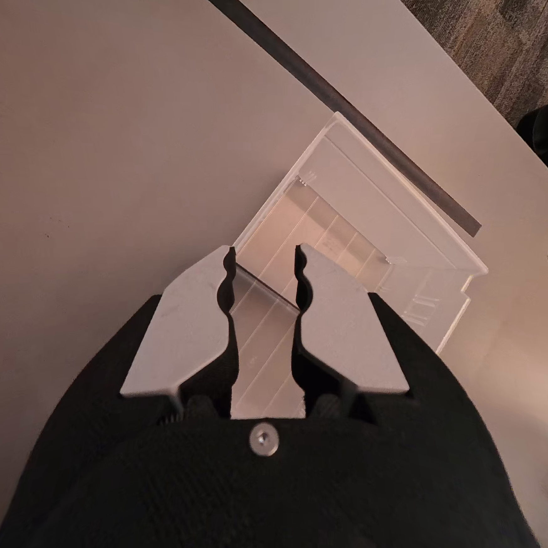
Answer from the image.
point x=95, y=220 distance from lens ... 24.2 centimeters
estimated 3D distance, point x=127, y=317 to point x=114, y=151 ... 16.8 centimeters
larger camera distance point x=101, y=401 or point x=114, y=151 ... point x=114, y=151
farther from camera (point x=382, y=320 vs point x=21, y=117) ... point x=21, y=117
